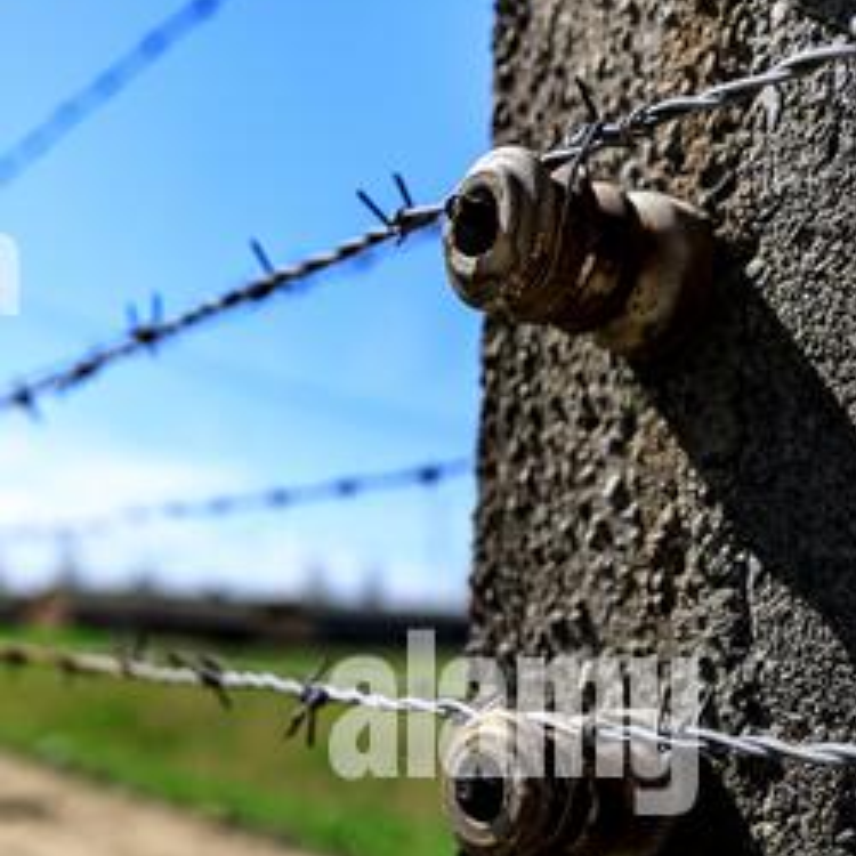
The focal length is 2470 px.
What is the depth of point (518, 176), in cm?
62.2
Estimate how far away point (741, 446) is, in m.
0.654
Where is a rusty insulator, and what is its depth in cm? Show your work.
Location: (576, 255)
Edges: (450, 214), (707, 296)
Apparent size = √((707 - 450)² + (296 - 214)²) = 270 px
Actual size ≈ 7.0 cm
Depth = focal length × actual size / apparent size = 2470 × 7.0 / 270 = 64.0 cm
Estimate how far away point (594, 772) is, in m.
0.651
